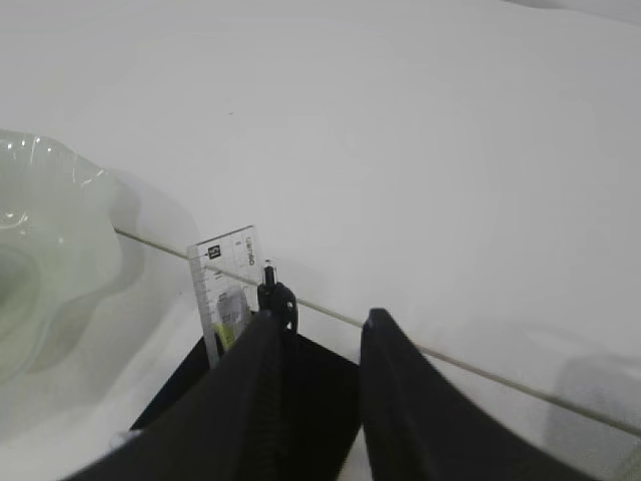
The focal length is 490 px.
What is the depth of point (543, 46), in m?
0.605
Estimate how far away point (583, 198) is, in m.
0.427
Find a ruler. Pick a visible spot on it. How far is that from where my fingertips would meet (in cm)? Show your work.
Where the fingertips would meet: pixel (317, 324), depth ≈ 12.1 cm
Ruler: pixel (225, 263), depth ≈ 19.3 cm
Forward = object depth - fingertip depth = 19.3 - 12.1 = 7.2 cm
Right of the fingertips ≈ -3.7 cm
Down from the fingertips ≈ -0.9 cm
Total distance = √(forward² + right² + down²) = √(7.2² + (-3.7)² + (-0.9)²) = 8.1 cm
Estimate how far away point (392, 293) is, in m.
0.350
